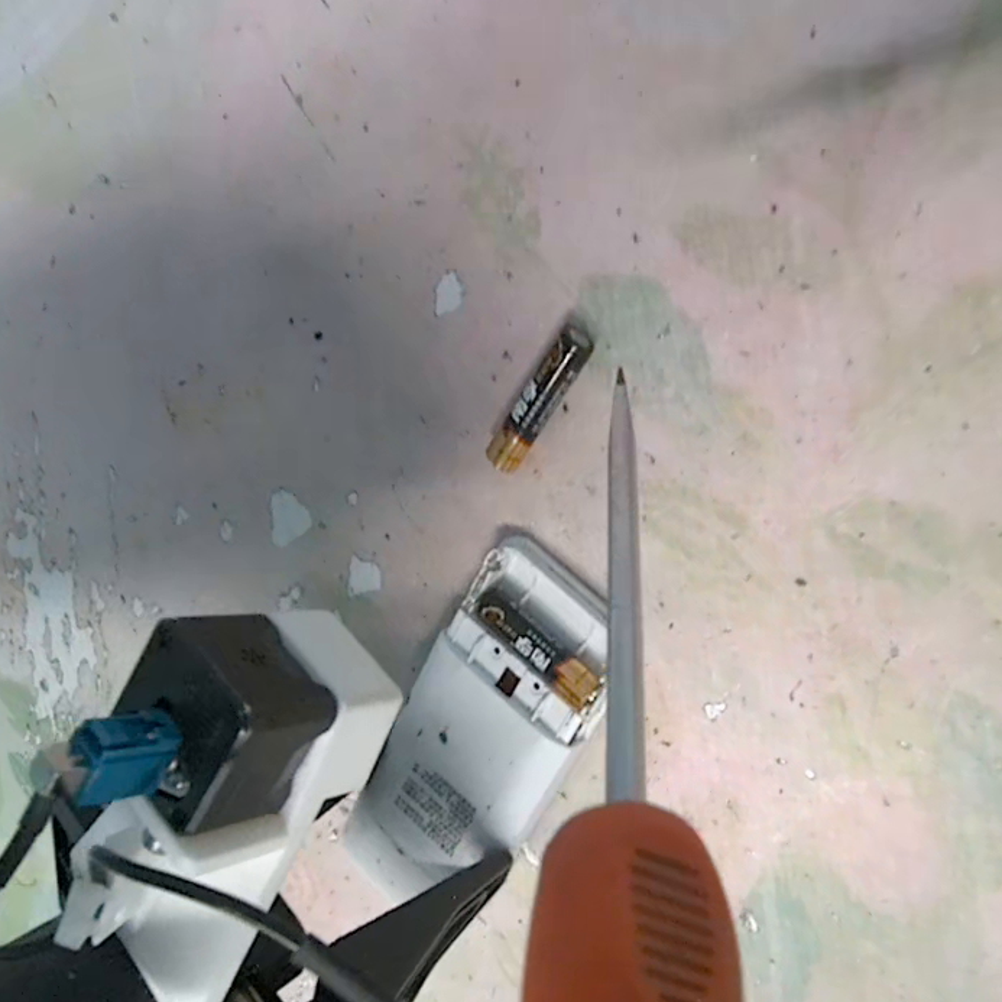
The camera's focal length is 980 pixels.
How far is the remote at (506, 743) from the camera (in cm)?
31.2
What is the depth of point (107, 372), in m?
0.364
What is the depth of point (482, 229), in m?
0.279
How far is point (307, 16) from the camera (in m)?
0.288
